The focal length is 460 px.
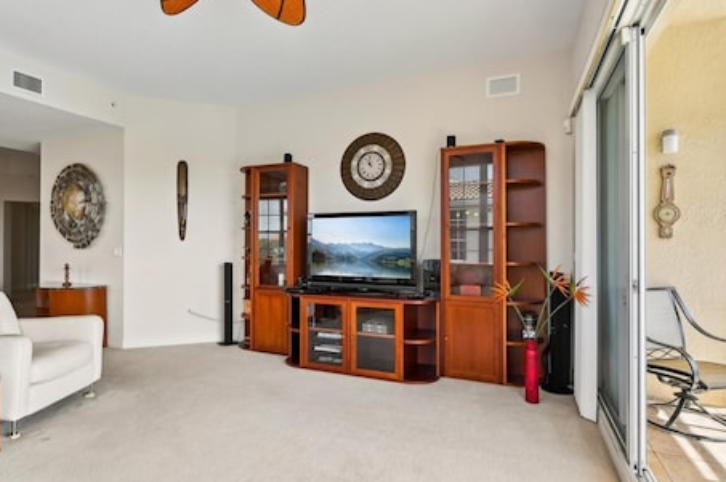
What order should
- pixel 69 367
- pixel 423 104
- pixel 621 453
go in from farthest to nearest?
pixel 423 104
pixel 69 367
pixel 621 453

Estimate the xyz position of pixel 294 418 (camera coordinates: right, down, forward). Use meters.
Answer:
(-0.47, 1.19, 3.03)

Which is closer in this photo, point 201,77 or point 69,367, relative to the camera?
point 69,367

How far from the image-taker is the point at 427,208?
4.43 meters

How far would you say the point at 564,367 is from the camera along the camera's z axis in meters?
3.66

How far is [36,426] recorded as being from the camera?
277 cm

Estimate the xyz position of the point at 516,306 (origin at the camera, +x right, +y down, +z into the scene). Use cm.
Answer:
(127, 55, 391)

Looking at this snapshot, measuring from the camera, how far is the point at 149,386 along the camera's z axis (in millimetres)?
3587

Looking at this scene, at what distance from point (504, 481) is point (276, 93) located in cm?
412

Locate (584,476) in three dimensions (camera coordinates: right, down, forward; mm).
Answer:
(1089, 1171, 2360)

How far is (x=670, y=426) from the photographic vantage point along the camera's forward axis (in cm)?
288

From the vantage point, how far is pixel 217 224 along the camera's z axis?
17.3 feet

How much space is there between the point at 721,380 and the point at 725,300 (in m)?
0.74

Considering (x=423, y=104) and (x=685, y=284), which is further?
(x=423, y=104)

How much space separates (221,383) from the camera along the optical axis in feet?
12.2

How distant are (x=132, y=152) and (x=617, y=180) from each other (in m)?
4.65

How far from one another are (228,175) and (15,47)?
7.59ft

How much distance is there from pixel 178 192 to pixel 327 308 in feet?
7.58

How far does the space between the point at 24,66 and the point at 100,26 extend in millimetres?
1119

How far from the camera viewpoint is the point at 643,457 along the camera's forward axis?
7.22 ft

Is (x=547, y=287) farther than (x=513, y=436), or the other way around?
(x=547, y=287)

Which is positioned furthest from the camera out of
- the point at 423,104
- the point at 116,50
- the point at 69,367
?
the point at 423,104

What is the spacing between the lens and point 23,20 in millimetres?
3126
